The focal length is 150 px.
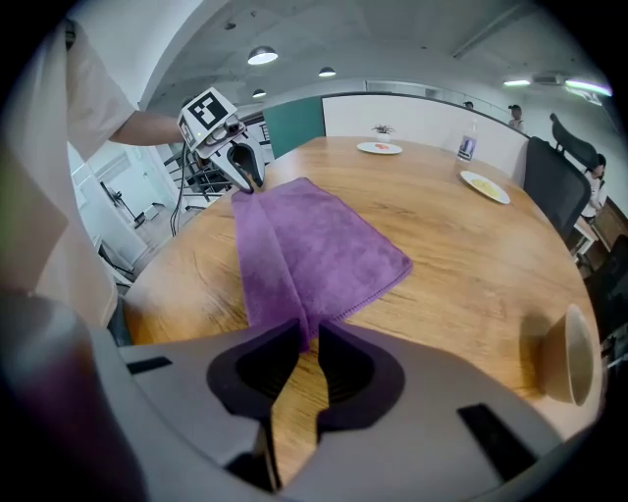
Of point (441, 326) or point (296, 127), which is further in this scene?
point (296, 127)

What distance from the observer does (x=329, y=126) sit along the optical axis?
0.647 metres

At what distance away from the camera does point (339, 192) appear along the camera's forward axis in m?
0.264

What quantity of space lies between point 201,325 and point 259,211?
7.68 inches

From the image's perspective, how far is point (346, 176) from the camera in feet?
1.005

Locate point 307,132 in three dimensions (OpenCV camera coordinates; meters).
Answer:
(-0.027, -0.678, 0.744)

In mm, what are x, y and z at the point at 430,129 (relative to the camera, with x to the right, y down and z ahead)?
(533, -532, 451)

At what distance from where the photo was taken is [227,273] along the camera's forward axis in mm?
175

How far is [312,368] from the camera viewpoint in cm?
10.0

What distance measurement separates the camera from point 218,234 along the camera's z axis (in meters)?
0.233

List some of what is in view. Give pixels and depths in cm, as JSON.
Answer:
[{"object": "towel", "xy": [305, 235], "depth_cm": 19.5}]

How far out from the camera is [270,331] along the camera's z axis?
7.9 centimetres

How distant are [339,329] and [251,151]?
323 mm

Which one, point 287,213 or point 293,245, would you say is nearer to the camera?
point 293,245

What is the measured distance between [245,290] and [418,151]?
2.223 ft

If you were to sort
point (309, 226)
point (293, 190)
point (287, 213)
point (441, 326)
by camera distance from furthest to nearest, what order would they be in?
1. point (293, 190)
2. point (287, 213)
3. point (309, 226)
4. point (441, 326)

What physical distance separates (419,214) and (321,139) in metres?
0.669

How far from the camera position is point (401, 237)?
17.4 cm
